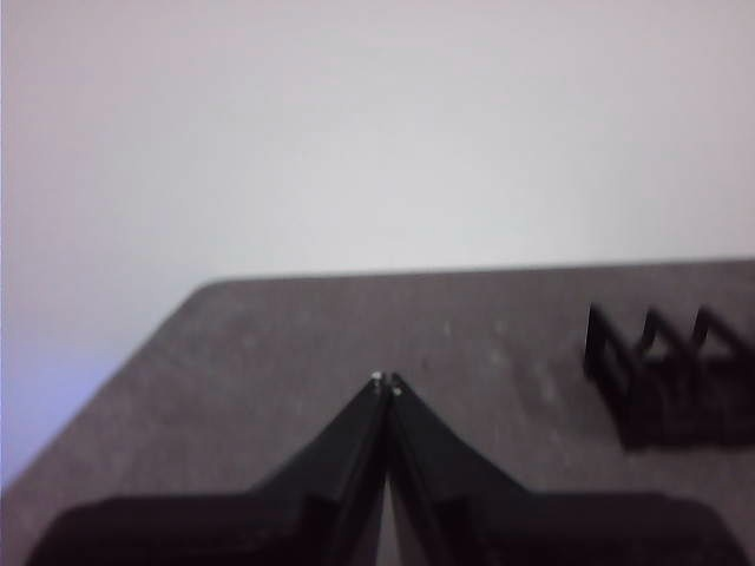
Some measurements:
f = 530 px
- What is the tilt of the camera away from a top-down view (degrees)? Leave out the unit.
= 67
